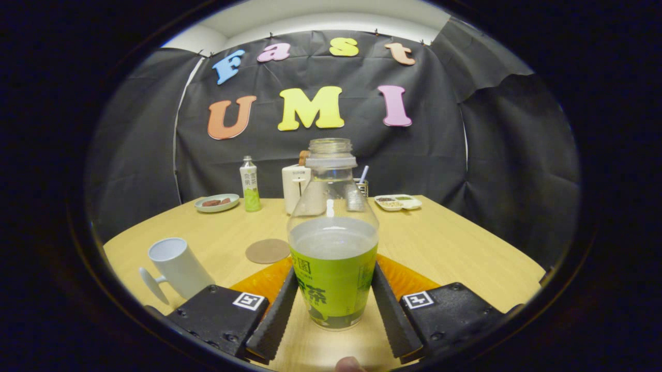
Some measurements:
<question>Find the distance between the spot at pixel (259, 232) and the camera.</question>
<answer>0.382 m</answer>
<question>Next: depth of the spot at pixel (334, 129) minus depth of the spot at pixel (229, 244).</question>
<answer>0.452 m</answer>
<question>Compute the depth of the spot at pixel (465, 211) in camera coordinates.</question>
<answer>0.747 m</answer>
